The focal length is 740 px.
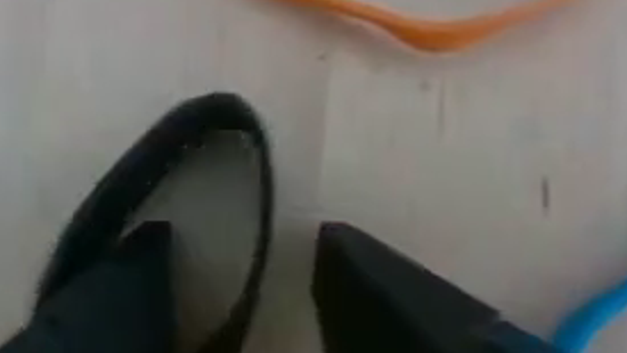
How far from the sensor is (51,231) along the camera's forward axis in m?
0.104

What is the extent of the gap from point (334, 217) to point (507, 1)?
0.139 ft

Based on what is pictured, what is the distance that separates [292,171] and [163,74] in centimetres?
2.4

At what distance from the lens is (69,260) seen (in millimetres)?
103

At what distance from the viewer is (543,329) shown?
0.111 meters

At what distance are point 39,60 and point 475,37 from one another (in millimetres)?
66

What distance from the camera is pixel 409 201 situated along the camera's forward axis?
0.365 feet

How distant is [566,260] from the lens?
113 millimetres

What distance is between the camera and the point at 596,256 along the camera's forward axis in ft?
0.372

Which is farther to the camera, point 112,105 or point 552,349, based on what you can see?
point 112,105

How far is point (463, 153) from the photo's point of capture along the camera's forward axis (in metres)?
0.113

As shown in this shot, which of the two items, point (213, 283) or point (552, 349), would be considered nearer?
point (552, 349)

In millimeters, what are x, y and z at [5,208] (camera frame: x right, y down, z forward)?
(-45, 5, 103)

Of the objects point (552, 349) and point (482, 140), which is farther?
point (482, 140)

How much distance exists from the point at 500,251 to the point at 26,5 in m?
0.079

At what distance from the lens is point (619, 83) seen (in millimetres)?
117

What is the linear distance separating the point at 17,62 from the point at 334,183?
0.051 metres

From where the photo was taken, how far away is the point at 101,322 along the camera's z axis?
0.071m

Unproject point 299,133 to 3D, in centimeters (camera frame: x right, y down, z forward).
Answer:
(-0.2, -0.6, 11.0)

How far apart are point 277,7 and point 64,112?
36 millimetres

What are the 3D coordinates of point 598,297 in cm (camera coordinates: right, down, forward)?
(3.9, 1.7, 11.3)
